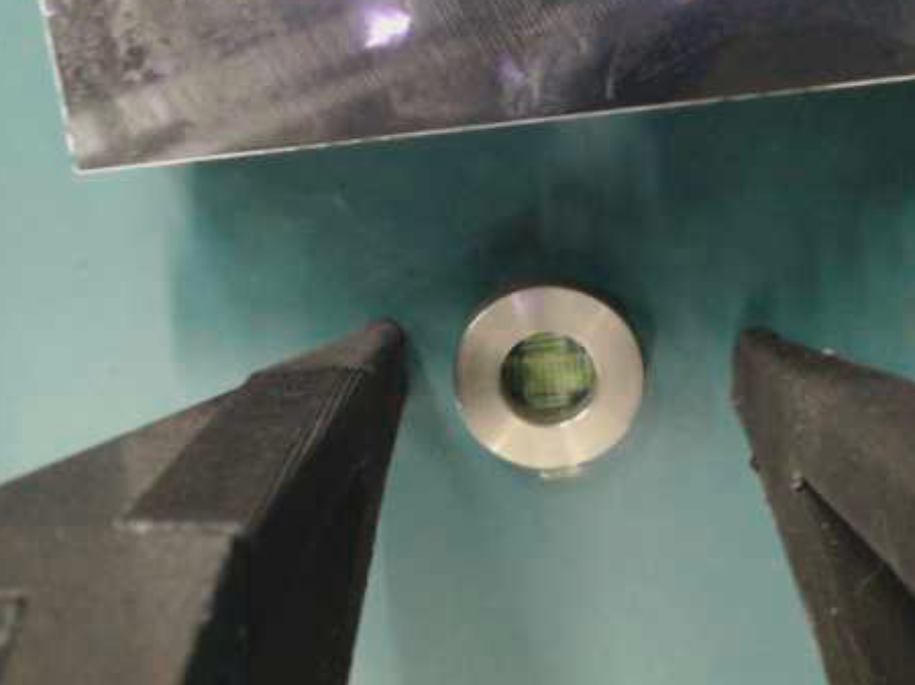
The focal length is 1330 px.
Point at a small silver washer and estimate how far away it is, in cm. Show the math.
Location: (551, 378)
Endpoints: (457, 382), (642, 382)
Apparent size = 642 - 457 = 185 px
True size ≈ 2.3 cm
Distance from the camera = focal length × true size / apparent size = 1330 × 2.3 / 185 = 16.5 cm
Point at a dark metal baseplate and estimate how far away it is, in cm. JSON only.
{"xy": [471, 31], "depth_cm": 13.4}
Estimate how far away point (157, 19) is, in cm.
13.4
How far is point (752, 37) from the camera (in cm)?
13.3
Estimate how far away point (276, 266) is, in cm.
16.6
